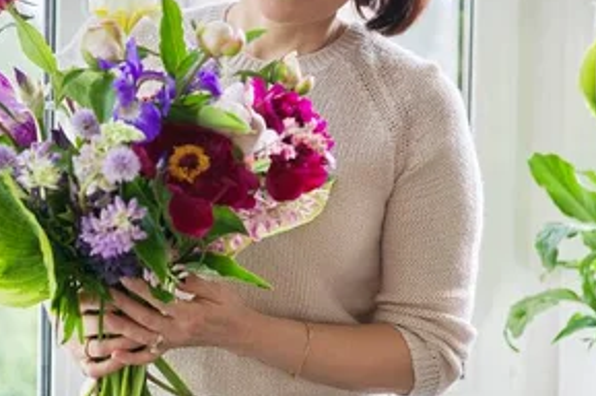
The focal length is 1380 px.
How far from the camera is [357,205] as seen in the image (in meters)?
1.63

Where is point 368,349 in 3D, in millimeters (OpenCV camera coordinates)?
(78, 170, 1569)

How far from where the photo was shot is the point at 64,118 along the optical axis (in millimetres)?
1323

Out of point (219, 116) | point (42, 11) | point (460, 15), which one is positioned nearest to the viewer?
point (219, 116)

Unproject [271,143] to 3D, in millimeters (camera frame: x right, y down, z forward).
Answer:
(-25, -50, 1264)

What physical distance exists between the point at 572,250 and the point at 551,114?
0.75ft

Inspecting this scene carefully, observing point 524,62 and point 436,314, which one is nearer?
point 436,314

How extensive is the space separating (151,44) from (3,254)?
0.50m

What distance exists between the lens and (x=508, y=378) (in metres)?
2.36

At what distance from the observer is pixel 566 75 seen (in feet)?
7.57

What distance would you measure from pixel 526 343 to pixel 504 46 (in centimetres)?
50

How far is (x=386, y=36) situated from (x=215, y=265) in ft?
1.78

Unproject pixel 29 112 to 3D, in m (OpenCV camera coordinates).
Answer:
(-0.25, -0.08, 1.29)

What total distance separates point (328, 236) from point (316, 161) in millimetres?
349

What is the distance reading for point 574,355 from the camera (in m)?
2.34

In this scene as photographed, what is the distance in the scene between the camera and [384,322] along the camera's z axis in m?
1.62

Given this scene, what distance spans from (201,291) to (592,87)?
0.83 metres

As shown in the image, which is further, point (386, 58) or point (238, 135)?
point (386, 58)

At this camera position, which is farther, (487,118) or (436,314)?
(487,118)

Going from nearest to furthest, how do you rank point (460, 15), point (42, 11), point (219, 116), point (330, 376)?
point (219, 116)
point (330, 376)
point (42, 11)
point (460, 15)

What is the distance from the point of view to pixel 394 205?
1.65 meters

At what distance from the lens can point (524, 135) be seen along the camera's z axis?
234 centimetres

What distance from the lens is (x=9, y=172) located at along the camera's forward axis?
4.04 feet
